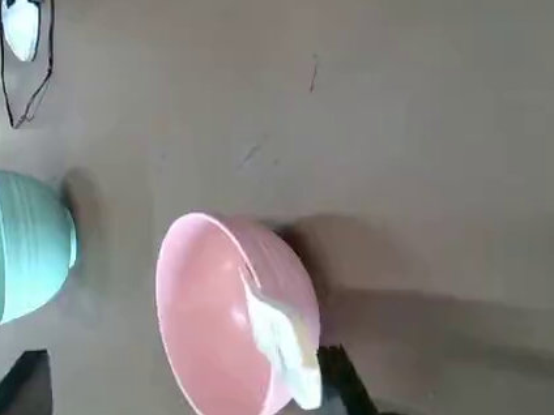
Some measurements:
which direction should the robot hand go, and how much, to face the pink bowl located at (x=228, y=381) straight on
Adjust 1.5 cm right and 8.1 cm down.
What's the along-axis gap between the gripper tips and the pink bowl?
Something like 13.3 cm.
